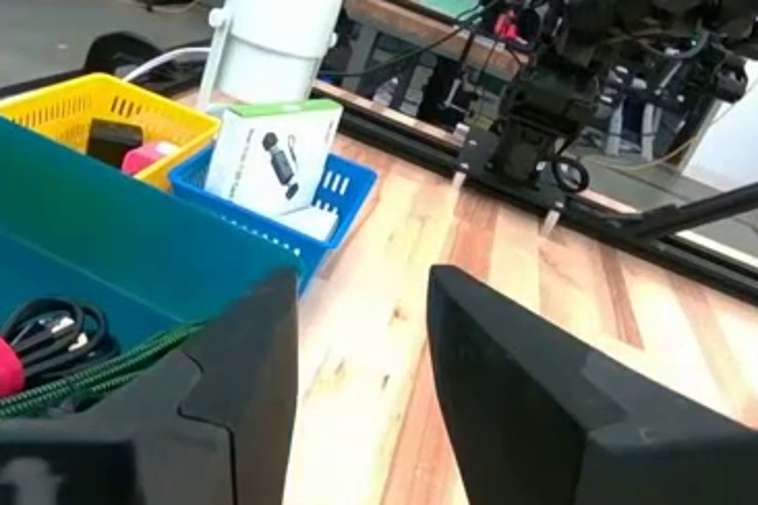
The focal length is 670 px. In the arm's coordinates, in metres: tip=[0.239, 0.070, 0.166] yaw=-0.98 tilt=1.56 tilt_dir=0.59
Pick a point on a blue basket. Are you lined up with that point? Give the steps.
Blue basket: pixel (348, 176)
Spot straight below the gripper: below the image
Offset right in the image ≈ 0.059 m
Offset up in the image ≈ 0.412 m
Image right, in the arm's axes = (cos(yaw), sin(yaw)) = (cos(-0.98), sin(-0.98)) = (0.557, -0.830)
Image up, in the arm's axes = (-sin(yaw), cos(yaw)) = (0.830, 0.557)
Move = offset right · image right + offset up · image up = 0.059 · (0.557, -0.830) + 0.412 · (0.830, 0.557) = (0.375, 0.181) m
Target = tip + move = (0.239, 0.070) + (0.375, 0.181) = (0.614, 0.251) m
Distance to move = √(0.375² + 0.181²) = 0.416 m
Lined up (within 0.02 m)? 0.416 ≥ 0.02, so no
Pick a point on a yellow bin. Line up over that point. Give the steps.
Yellow bin: pixel (59, 110)
Spot straight below the gripper: below the image
Offset right in the image ≈ -0.166 m
Offset up in the image ≈ 0.385 m
Image right, in the arm's axes = (cos(yaw), sin(yaw)) = (cos(-0.98), sin(-0.98)) = (0.557, -0.830)
Image up, in the arm's axes = (-sin(yaw), cos(yaw)) = (0.830, 0.557)
Move = offset right · image right + offset up · image up = -0.166 · (0.557, -0.830) + 0.385 · (0.830, 0.557) = (0.227, 0.352) m
Target = tip + move = (0.239, 0.070) + (0.227, 0.352) = (0.466, 0.422) m
Distance to move = √(0.227² + 0.352²) = 0.419 m
Lined up already (within 0.02 m)? 0.419 ≥ 0.02, so no
